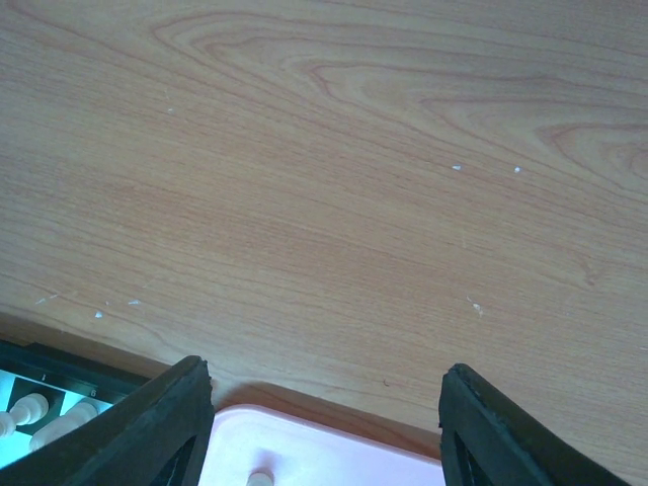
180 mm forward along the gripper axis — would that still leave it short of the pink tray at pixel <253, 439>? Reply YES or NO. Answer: NO
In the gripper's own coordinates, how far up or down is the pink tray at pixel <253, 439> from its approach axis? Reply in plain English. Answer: The gripper's vertical error to the pink tray at pixel <253, 439>, expressed in its own frame, is 0.14 m down.
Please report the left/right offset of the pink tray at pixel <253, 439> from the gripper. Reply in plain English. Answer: Centering the tool tip on the pink tray at pixel <253, 439> calls for a sideways translation of 0.05 m to the left.
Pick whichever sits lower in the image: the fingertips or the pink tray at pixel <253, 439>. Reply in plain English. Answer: The pink tray at pixel <253, 439> is lower in the image.
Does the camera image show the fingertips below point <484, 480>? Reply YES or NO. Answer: NO.
